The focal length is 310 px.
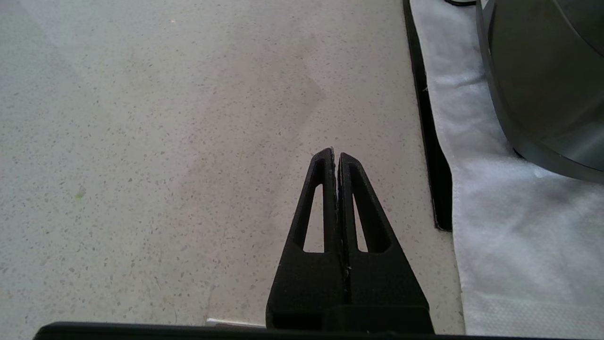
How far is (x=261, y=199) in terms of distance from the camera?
0.329m

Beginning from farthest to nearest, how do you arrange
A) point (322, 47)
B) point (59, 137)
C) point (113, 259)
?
point (322, 47) → point (59, 137) → point (113, 259)

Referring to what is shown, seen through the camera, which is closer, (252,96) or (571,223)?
(571,223)

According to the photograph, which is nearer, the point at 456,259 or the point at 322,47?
the point at 456,259

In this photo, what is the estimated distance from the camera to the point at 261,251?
30.0 cm

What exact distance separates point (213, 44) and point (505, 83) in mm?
394

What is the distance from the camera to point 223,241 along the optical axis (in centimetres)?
30.5

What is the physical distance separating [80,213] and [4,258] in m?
0.074

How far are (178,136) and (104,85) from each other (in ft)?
0.497

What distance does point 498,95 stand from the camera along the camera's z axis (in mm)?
304

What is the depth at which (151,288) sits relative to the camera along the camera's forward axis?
28.2 centimetres

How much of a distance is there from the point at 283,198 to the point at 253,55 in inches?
9.73

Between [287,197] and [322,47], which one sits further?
[322,47]

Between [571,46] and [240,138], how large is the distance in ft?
1.052

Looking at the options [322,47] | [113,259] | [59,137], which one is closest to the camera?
[113,259]

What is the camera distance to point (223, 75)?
0.433 m

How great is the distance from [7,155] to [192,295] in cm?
29.3

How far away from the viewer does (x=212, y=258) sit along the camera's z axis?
0.972 ft

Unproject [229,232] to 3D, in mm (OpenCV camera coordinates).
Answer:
(-74, 59, 310)

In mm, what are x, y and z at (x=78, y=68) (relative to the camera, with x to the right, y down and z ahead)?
(-324, -152, 438)

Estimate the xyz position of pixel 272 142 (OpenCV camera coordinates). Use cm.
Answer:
(-3.6, -3.8, 37.0)

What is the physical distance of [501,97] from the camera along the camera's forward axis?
0.299m

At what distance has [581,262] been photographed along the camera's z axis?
0.293 meters
